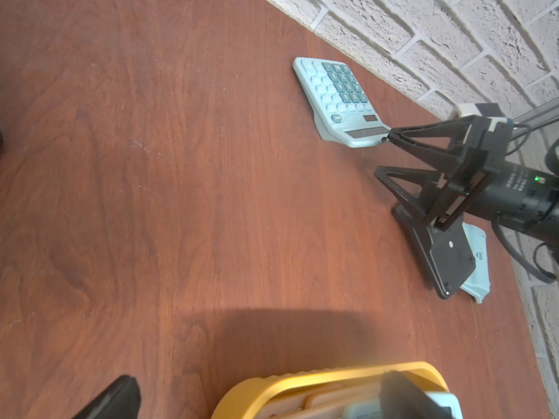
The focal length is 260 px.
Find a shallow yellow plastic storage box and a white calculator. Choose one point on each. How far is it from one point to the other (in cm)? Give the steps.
Shallow yellow plastic storage box: pixel (421, 374), depth ≈ 24.2 cm
White calculator: pixel (347, 121), depth ≈ 34.6 cm
Offset across the image ≈ 26.9 cm
Depth offset = 34.6 - 24.2 = 10.4 cm
Total distance = √(offset across the image² + depth offset²) = √(26.9² + 10.4²) = 28.8 cm
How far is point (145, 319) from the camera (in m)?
0.193
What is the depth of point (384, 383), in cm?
8.9
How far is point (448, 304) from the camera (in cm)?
42.0
